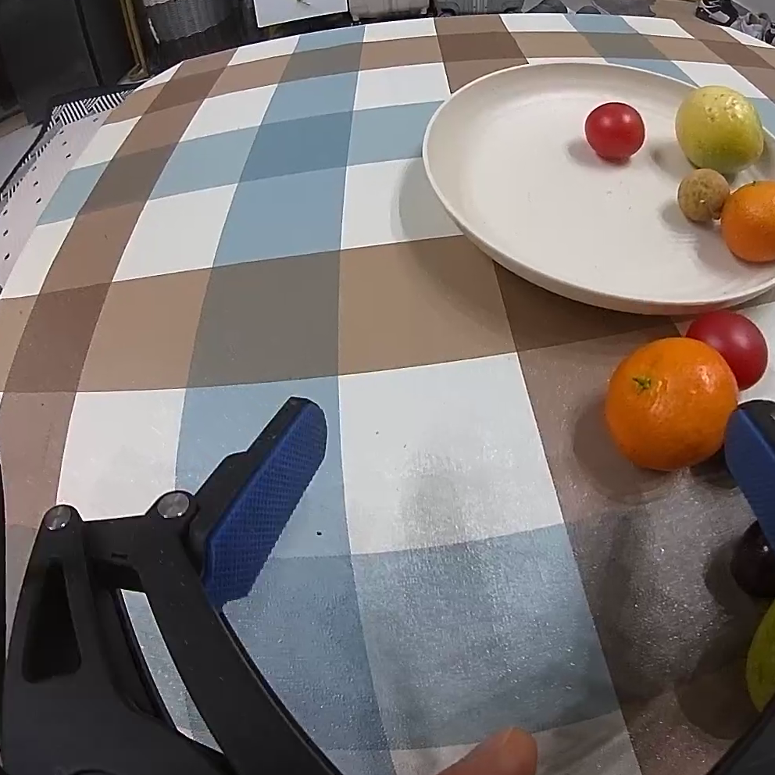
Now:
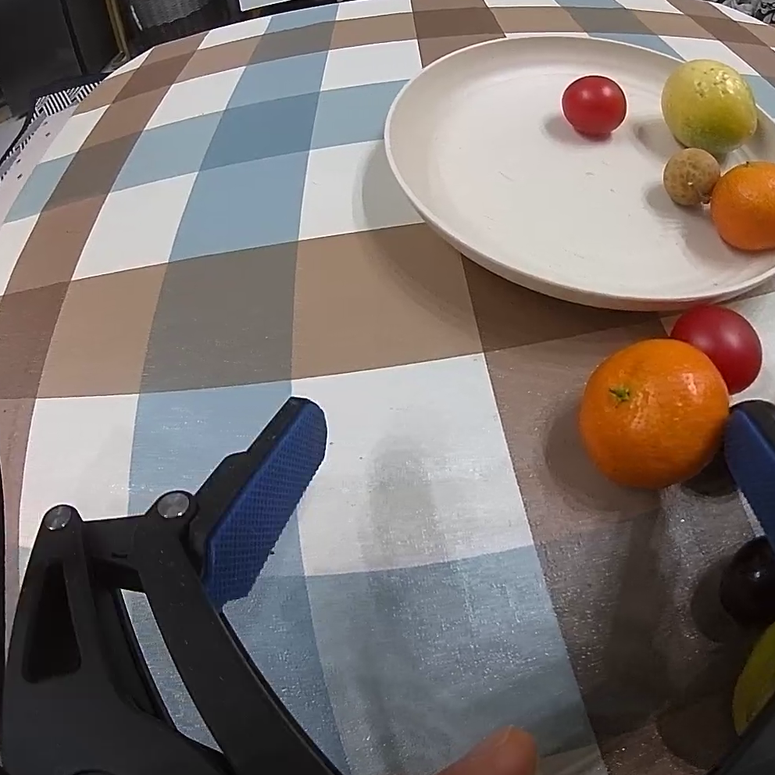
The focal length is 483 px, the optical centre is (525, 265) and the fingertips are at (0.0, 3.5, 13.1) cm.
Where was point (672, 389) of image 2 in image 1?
[687, 378]
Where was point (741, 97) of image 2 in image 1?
[748, 121]
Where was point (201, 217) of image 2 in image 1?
[243, 226]
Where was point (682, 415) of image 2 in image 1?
[695, 401]
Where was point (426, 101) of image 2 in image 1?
[458, 123]
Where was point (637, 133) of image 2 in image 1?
[653, 156]
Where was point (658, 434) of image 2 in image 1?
[674, 418]
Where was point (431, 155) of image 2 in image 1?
[464, 173]
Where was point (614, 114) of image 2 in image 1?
[633, 139]
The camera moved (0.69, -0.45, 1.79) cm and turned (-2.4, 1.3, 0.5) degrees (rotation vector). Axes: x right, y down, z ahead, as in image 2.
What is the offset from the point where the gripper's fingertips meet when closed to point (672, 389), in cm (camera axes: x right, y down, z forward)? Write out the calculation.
In image 1: (687, 378)
Lens distortion: small
Without the rotation = (687, 378) rotated by (2.4, -1.3, -0.5) degrees = (674, 355)
Shift in y = 355 - 389 = -34 px
Pixels from centre = 355 - 265 = 90 px
Depth = (focal length * move down - pixels from centre * move ahead) / shift = (483 * (-0.45) - 90 * 1.79) / (-34) = (-217.35 - 161.1) / (-34) = -378.45 / (-34) = 11.1 cm
Right of the camera: about 3.6 cm
Down from the camera: about 3.0 cm
Offset = (right, down, depth) - fingertips = (3.6, 3.0, 11.1) - (0.0, 3.5, 13.1) = (3.6, -0.5, -2.0) cm
Between the fingers? maybe
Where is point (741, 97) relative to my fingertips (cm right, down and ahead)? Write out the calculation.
In image 1: (748, 121)
Lens distortion: too large to triangulate
Estimated depth: about 21.1 cm
Right of the camera: about 10.7 cm
Down from the camera: about -8.3 cm
Offset = (right, down, depth) - fingertips = (10.7, -8.3, 21.1) - (0.0, 3.5, 13.1) = (10.7, -11.8, 8.0) cm
Between the fingers? no
